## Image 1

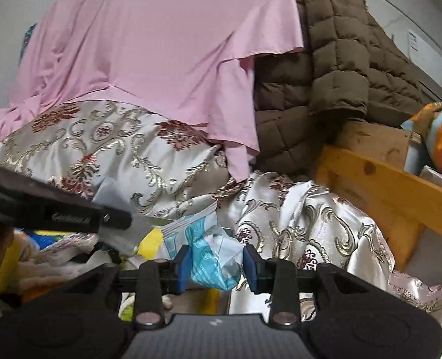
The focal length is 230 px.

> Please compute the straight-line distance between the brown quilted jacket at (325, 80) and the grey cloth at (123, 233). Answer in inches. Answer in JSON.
{"result_in": 18.3}
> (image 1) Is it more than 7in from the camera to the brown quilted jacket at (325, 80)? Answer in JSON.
{"result": true}
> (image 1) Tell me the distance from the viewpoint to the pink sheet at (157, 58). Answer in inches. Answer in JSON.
{"result_in": 31.0}
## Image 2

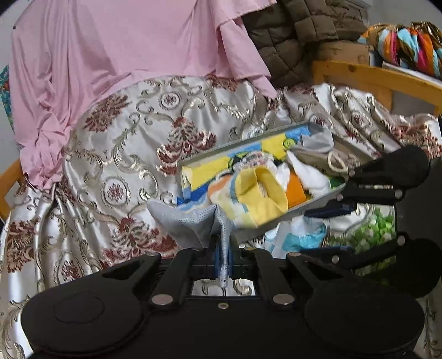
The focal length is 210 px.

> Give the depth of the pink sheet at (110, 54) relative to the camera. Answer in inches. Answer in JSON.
{"result_in": 24.0}
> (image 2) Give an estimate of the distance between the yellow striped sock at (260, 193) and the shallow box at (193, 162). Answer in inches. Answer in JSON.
{"result_in": 9.5}
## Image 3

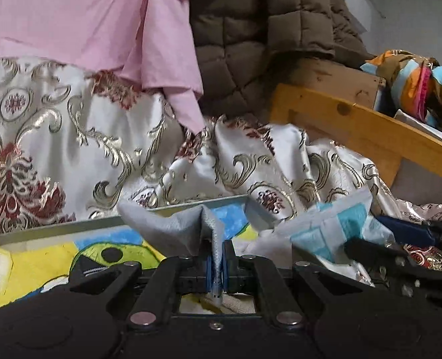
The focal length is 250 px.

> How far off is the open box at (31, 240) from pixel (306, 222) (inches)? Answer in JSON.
{"result_in": 11.3}
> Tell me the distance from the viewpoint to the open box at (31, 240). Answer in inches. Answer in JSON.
{"result_in": 8.7}
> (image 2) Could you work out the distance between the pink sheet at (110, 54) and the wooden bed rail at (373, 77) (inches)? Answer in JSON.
{"result_in": 36.8}
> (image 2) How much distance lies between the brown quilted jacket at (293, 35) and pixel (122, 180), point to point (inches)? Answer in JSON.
{"result_in": 28.4}
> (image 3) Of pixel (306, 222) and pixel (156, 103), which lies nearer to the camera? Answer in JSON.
{"result": "pixel (306, 222)"}
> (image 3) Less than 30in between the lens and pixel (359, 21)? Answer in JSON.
{"result": false}
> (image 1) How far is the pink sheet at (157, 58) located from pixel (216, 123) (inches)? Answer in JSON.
{"result_in": 17.7}
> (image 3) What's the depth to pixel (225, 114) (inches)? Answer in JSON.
{"result_in": 21.2}
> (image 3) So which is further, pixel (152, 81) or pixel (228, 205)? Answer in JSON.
{"result": "pixel (152, 81)"}
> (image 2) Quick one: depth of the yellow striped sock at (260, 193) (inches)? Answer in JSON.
{"result_in": 10.7}
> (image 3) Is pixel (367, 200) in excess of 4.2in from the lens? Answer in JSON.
{"result": true}
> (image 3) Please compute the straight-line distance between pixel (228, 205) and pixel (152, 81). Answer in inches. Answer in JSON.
{"result_in": 11.7}
